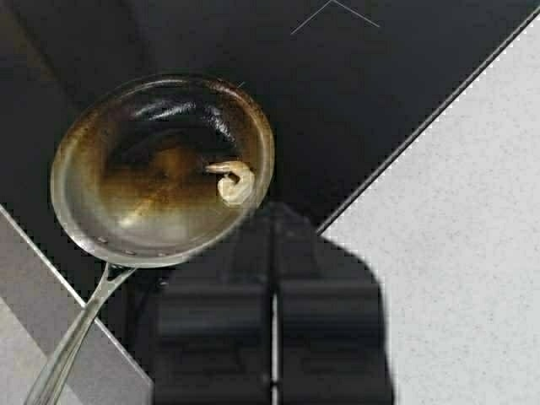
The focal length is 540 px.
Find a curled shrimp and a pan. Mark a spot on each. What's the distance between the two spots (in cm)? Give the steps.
Curled shrimp: pixel (234, 193), depth ~ 50.0 cm
Pan: pixel (162, 168), depth ~ 52.3 cm
Offset in the image plane ~ 7.7 cm
Depth offset = 52.3 - 50.0 = 2.3 cm
Total distance = sqrt(offset in the image plane**2 + depth offset**2) = sqrt(7.7**2 + 2.3**2) = 8.0 cm
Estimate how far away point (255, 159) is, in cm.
50.2
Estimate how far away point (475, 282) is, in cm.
45.7
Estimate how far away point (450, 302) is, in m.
0.451
